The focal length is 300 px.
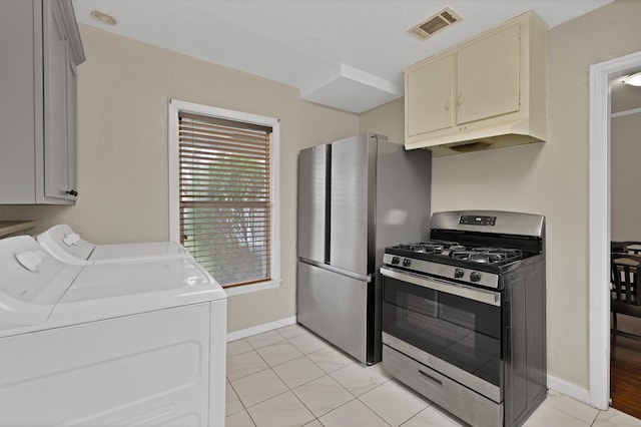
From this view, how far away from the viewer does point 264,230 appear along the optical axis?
121 inches

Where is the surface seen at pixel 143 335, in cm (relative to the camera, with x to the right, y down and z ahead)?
(-57, 39, 98)

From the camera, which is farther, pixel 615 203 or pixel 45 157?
pixel 615 203

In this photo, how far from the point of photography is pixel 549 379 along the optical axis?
2.06 metres

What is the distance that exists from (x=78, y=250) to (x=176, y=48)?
5.71ft

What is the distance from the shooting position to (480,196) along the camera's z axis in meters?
2.44

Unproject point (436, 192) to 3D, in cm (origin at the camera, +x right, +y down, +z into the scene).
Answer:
(106, -19, 277)

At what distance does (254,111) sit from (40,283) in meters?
2.28

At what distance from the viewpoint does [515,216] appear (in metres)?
2.17

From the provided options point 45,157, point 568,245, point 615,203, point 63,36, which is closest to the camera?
point 45,157

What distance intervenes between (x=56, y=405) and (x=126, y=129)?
204cm

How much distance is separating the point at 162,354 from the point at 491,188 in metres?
2.41

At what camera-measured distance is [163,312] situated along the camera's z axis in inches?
39.8

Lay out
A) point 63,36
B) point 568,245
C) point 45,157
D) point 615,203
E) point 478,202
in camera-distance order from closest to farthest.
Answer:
point 45,157 → point 63,36 → point 568,245 → point 478,202 → point 615,203

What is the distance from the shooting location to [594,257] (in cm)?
186

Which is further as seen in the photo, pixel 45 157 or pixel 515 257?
pixel 515 257

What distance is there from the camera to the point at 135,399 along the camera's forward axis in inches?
37.9

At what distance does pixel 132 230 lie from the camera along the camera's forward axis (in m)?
2.36

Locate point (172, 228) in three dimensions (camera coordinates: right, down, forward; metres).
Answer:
(-1.23, 0.12, 2.52)

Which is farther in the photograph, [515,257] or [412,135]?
[412,135]

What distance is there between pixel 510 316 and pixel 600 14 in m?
1.90

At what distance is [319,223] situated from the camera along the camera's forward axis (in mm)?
2871

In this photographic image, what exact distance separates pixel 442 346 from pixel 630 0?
7.48 ft
